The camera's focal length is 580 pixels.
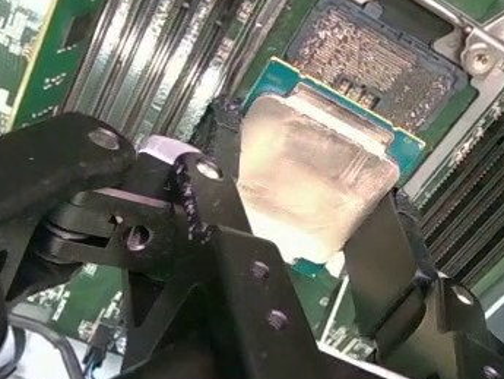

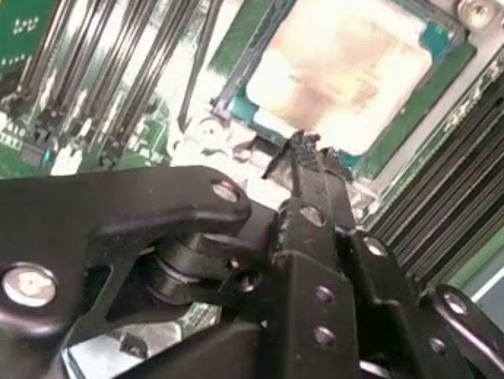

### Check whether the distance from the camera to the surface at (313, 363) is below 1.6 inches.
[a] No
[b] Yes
a

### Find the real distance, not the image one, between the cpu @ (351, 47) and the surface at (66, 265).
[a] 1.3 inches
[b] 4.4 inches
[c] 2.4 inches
b

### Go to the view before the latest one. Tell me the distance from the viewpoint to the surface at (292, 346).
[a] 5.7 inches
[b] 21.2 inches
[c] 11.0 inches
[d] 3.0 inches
d

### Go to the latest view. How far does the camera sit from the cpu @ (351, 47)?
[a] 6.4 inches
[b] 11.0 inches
a

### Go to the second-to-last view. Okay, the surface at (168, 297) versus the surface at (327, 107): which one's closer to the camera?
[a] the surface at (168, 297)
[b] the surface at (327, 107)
a

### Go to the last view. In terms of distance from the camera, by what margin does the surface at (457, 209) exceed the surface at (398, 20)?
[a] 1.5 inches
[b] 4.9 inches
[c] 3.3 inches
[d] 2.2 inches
a

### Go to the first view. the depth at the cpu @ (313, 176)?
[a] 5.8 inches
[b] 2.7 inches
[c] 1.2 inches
a

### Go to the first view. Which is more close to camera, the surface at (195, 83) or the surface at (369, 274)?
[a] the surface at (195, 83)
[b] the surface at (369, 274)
b

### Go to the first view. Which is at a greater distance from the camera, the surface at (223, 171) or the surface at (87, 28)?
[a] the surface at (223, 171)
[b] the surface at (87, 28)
b

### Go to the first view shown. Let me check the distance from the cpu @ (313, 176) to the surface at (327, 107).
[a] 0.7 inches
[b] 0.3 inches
a

